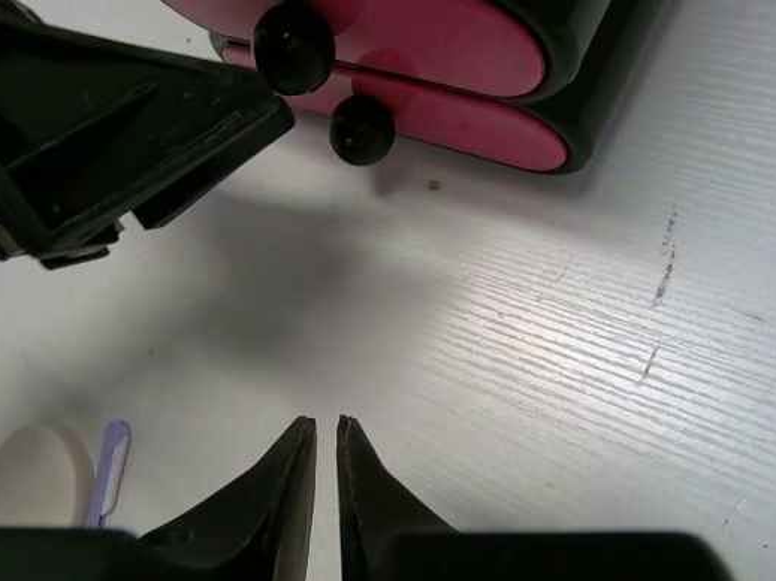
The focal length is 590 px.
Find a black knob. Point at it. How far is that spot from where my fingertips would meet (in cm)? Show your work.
Where the fingertips would meet: at (326, 432), depth ≈ 14.9 cm
Black knob: at (293, 41), depth ≈ 20.3 cm
Ahead = object depth - fingertip depth = 20.3 - 14.9 = 5.4 cm
Right of the fingertips ≈ -1.4 cm
Down from the fingertips ≈ -13.1 cm
Straight-line distance = √(ahead² + right² + down²) = √(5.4² + (-1.4)² + (-13.1)²) = 14.2 cm
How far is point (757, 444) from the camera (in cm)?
21.0
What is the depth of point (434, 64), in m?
0.201
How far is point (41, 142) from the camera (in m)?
0.174
